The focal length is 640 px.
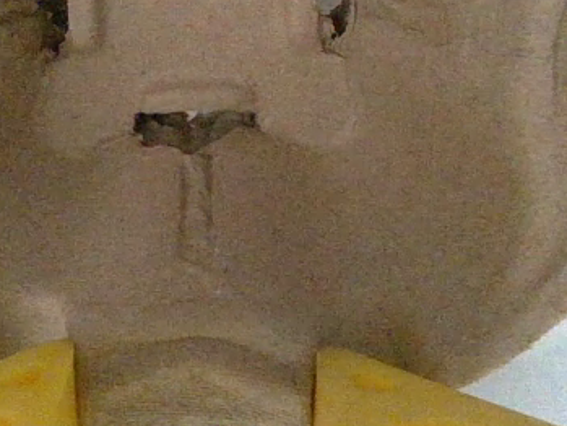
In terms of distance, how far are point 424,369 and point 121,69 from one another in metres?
0.064

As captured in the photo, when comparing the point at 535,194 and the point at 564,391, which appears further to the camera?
the point at 564,391

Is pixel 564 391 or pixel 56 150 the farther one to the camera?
pixel 564 391

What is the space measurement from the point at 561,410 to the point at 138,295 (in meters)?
0.133

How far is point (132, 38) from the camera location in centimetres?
9.9

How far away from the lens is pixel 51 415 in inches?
2.73

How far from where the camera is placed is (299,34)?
0.343 feet

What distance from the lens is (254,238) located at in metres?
0.097

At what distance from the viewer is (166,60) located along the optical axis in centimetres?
10.3

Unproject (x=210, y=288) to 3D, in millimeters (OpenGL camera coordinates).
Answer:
(-10, -10, -90)

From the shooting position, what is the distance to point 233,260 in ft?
0.305

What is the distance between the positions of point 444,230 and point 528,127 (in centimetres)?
1.9

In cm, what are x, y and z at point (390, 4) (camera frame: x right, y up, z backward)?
(1.5, 3.0, -9.1)

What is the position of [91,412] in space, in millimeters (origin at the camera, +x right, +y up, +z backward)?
(-25, -26, -84)

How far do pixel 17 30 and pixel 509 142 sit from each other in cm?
7.1

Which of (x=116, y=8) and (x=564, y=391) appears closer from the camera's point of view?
(x=116, y=8)

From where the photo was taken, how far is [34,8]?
94 mm

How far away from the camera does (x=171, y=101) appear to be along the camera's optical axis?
106mm

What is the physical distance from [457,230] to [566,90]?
0.023m

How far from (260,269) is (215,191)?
15 millimetres

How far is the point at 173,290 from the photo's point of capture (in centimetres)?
8.9
